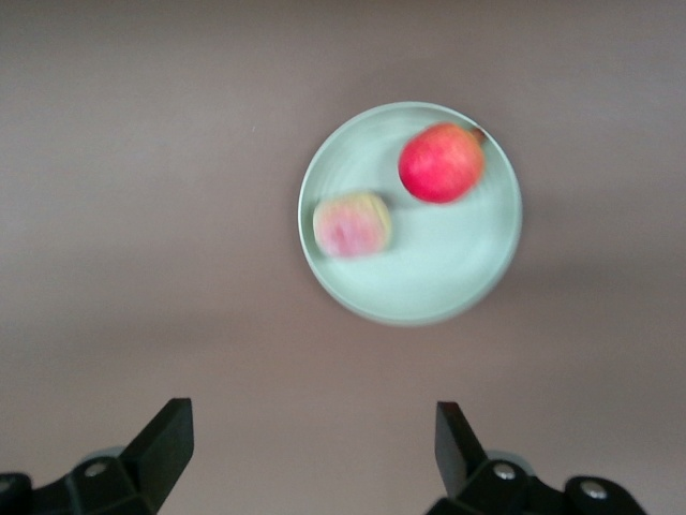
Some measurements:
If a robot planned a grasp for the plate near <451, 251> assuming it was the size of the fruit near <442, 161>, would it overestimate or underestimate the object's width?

Underestimate.

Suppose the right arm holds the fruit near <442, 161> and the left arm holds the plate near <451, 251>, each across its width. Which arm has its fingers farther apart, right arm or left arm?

Left arm.

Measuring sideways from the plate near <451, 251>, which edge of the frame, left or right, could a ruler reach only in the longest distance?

Left.

